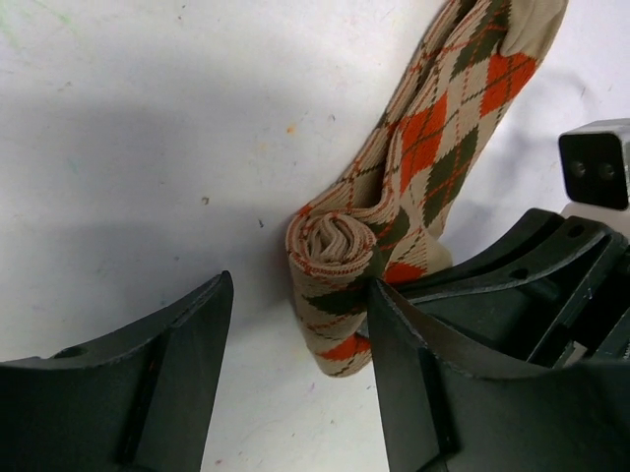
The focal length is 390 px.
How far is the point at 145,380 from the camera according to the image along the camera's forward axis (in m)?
0.076

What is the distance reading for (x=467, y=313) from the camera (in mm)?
179

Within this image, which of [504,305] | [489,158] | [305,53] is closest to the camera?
[305,53]

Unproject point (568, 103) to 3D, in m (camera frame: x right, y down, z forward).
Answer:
(0.201, -0.106, 0.300)

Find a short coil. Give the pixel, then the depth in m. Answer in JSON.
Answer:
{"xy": [335, 285], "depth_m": 0.148}

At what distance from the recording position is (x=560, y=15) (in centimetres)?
20.5

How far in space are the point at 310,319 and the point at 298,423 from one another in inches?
3.20

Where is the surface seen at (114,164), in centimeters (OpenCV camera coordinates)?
(-6.0, -2.2, 11.6)

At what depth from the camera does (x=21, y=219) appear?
105mm

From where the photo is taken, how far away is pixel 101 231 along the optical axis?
0.391ft

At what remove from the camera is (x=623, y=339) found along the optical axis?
166 millimetres

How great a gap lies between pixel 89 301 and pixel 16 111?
0.192ft

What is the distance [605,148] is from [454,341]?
0.170 meters

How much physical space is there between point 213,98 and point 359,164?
0.072 m

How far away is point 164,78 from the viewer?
0.385 feet

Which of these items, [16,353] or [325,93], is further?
[325,93]

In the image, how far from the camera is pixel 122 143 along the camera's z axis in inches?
4.55

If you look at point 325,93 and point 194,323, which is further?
point 325,93
